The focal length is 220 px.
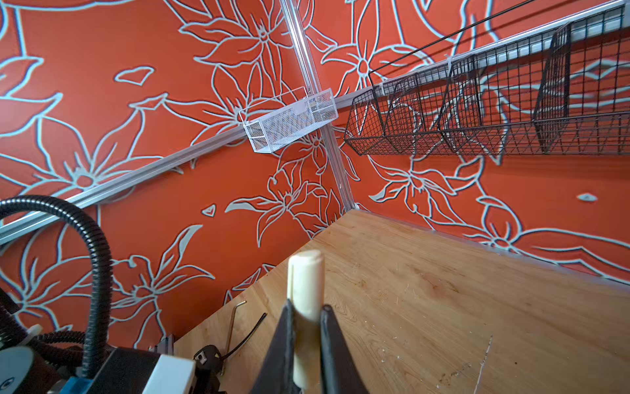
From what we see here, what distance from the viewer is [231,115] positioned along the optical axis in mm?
675

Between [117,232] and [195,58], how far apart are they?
475mm

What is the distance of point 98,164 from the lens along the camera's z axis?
529mm

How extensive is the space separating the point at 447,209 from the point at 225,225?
2.131 feet

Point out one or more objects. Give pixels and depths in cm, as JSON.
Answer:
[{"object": "beige pen cap", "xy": [305, 283], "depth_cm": 8.3}]

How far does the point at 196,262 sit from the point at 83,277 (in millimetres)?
246

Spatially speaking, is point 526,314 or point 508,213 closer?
point 526,314

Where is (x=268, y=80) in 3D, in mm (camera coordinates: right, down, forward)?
(-130, -338, 721)

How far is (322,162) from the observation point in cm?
87.0

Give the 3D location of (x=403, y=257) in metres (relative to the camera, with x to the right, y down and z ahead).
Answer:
(0.252, 0.166, 0.581)

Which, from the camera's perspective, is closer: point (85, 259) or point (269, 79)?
point (85, 259)

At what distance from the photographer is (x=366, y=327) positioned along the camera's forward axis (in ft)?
1.498

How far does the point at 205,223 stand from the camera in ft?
2.186

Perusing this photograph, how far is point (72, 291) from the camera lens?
530mm

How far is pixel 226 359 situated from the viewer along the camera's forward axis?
510mm

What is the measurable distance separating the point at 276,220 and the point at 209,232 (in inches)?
8.77

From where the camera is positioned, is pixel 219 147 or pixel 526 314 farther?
pixel 219 147

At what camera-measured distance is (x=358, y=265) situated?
2.029 ft
